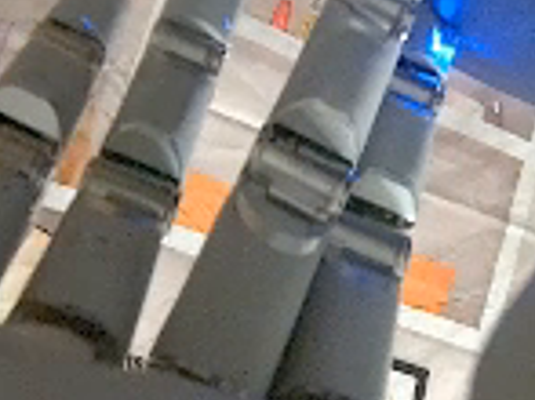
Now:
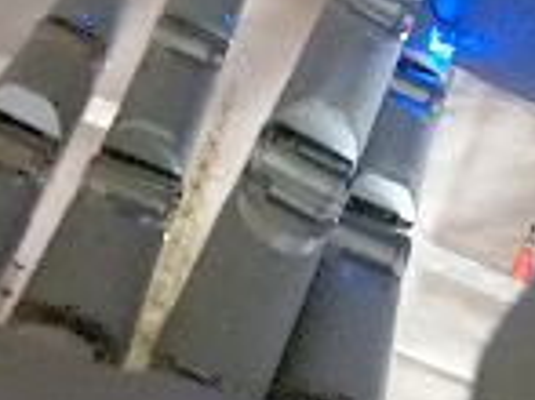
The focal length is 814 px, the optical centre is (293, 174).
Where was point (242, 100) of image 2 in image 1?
out of view
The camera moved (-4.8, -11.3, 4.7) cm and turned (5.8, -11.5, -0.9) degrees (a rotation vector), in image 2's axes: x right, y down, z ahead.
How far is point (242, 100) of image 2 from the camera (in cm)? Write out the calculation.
In image 1: out of view, so can't triangulate
Depth by eye ≈ 56.2 cm
